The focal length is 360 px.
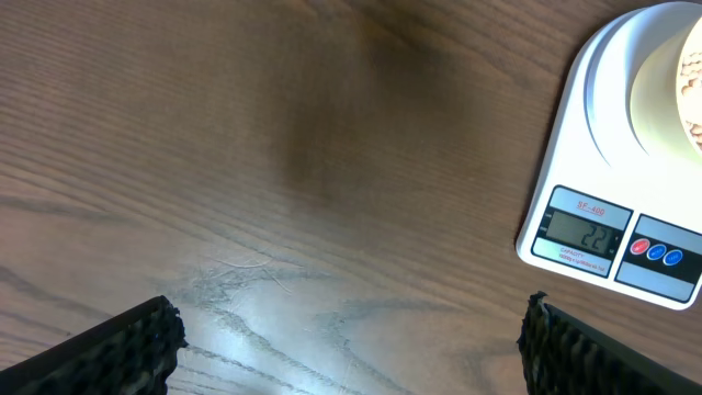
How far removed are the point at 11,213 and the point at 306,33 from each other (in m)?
0.237

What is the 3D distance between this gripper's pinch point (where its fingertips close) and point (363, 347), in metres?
0.185

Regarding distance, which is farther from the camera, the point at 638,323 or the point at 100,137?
the point at 638,323

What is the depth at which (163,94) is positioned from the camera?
9.84 inches

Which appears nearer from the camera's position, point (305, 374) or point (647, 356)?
point (305, 374)

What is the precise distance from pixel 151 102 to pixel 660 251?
0.394 meters

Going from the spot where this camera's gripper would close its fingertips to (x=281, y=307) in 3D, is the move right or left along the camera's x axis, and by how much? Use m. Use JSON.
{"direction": "left", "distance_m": 0.052}

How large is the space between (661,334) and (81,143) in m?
0.469

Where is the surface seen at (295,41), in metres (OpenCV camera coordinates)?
(-0.043, -0.115, 0.261)

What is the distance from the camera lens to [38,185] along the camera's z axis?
24.0 cm

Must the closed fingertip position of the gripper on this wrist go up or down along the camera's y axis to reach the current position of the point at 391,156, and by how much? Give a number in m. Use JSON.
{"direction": "up", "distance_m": 0.065}

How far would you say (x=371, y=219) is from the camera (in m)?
0.265

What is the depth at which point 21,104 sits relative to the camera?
0.239m

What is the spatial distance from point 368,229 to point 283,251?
63mm

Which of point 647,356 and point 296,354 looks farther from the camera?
point 647,356

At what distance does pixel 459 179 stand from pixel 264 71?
0.542 ft

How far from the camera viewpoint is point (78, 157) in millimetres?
243

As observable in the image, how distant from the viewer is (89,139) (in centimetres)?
24.4

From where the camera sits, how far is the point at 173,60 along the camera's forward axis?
25.1cm

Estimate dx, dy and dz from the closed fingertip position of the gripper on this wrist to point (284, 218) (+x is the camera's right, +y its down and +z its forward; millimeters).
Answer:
(-49, -19, 163)

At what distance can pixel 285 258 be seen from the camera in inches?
10.14

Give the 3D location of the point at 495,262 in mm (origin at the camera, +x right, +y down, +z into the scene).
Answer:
(109, 50, 276)

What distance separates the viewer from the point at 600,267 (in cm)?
26.8

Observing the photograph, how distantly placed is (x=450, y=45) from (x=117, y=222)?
10.83 inches

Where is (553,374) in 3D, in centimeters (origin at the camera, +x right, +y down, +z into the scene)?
(4.8, 4.2, 8.5)
